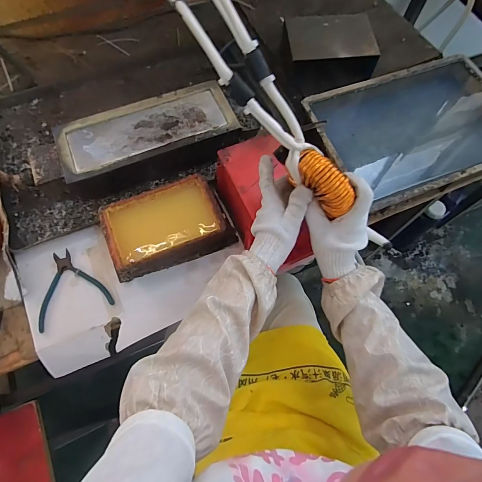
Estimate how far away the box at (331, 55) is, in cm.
78.6
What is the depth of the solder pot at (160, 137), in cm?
65.7
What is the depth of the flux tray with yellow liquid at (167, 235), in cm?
59.7
